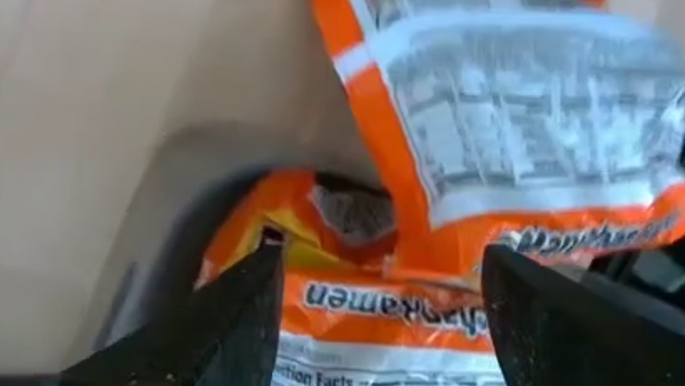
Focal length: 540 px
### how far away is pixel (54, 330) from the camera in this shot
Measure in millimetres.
183 millimetres

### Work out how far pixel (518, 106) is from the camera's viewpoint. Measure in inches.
5.9 inches

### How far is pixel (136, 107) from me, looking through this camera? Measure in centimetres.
17.1 centimetres

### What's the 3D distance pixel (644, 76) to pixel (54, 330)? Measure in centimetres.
21.2 centimetres

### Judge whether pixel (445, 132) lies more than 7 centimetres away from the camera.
yes

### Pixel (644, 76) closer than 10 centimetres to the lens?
no

